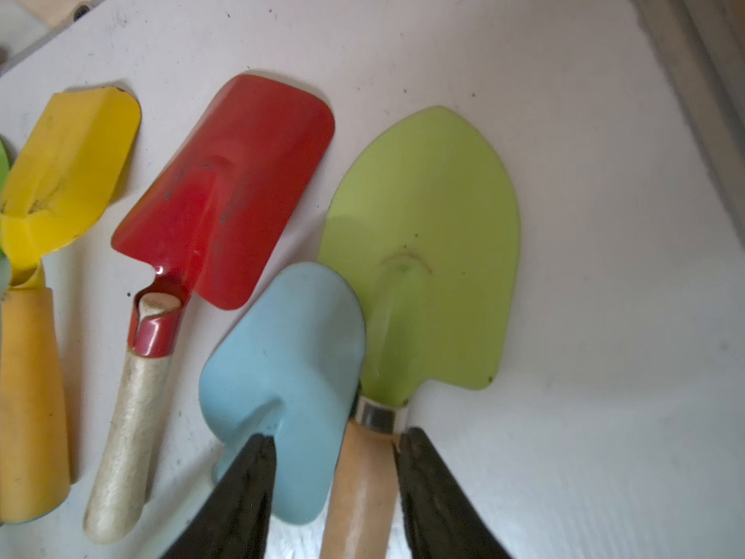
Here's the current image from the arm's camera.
Measure the gap from the fingertips to the wooden handle seen at (32, 437). Tell me briefly. That's about 14.6 cm.
Measure the gap from the fingertips to the yellow shovel seen at (67, 167). Tell me briefly. That's about 16.3 cm.
